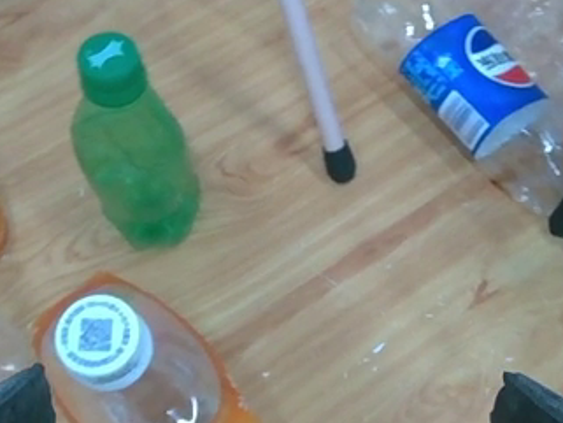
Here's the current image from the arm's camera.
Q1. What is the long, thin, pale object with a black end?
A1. a rod with a black tip

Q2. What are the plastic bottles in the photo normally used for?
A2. holding drinks

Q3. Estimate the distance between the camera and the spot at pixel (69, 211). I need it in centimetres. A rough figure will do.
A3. Its depth is about 50 cm.

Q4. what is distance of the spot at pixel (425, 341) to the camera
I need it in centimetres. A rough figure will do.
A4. Approximately 46 cm.

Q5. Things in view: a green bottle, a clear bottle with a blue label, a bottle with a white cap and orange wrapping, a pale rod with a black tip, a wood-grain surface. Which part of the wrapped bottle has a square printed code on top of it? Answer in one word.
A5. cap

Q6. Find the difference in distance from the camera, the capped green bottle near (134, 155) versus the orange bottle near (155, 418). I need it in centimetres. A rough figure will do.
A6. Looks like 11 cm.

